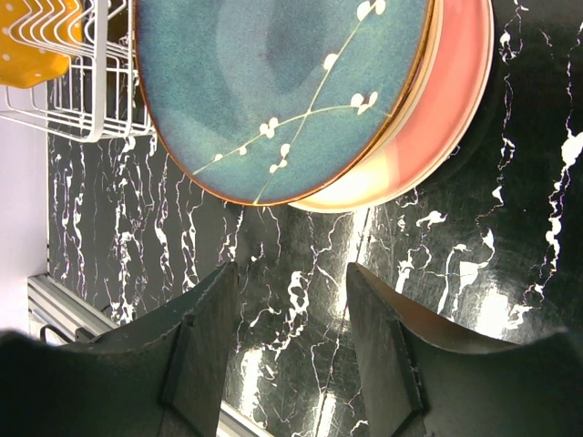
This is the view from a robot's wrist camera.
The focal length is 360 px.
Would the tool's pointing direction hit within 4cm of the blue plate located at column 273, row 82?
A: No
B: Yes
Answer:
B: Yes
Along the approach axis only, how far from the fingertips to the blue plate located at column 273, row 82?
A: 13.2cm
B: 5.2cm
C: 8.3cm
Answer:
A: 13.2cm
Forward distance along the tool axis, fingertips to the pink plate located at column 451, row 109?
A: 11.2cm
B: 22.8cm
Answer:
A: 11.2cm
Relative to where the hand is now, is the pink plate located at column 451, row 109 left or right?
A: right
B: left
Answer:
A: right
